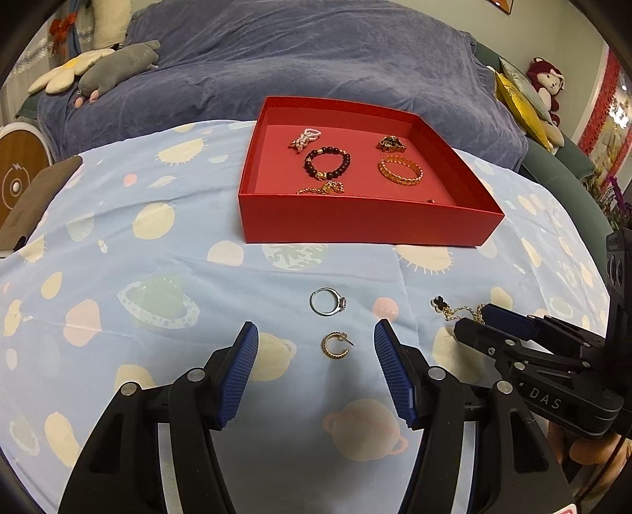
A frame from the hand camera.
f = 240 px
How far is point column 324, row 277 from me, looking through this camera?
A) 18.0 cm
B) 8.6 cm
Answer: A
What's farther from the viewpoint: point column 215, row 285 or point column 354, row 155?
A) point column 354, row 155
B) point column 215, row 285
Answer: A
is point column 444, row 385 further away than 10 cm from cam
A) No
B) Yes
Answer: A
Range to point column 427, row 158?
A) 66.1 cm
B) 30.8 cm
Answer: B
